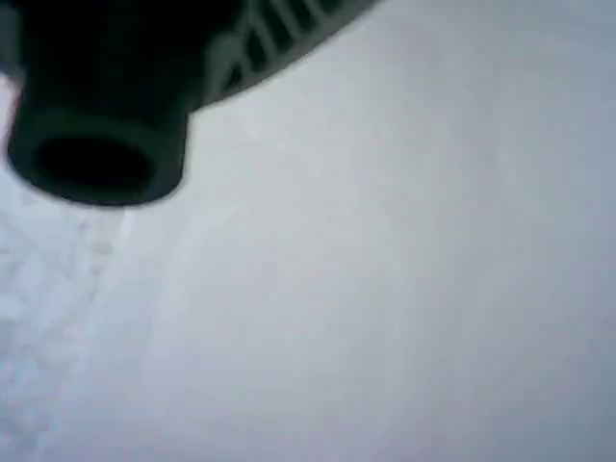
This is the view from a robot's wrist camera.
Give me the depth of point [357, 40]. Give it in millimeters.

Relative to the camera, point [357, 40] sits at a depth of 200 millimeters.

